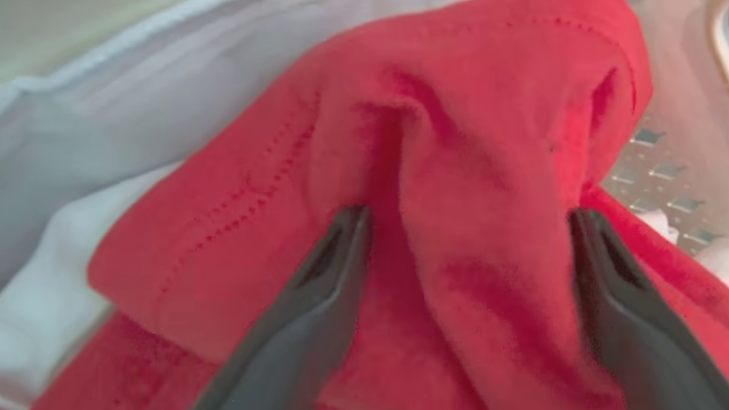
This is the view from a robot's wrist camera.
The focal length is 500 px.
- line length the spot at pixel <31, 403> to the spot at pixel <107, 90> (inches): 2.6
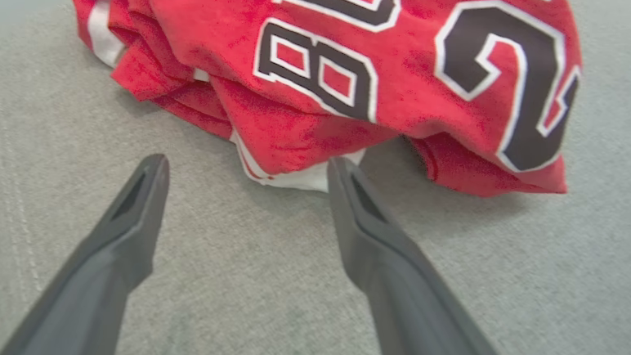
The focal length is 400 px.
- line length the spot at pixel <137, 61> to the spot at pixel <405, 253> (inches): 7.3
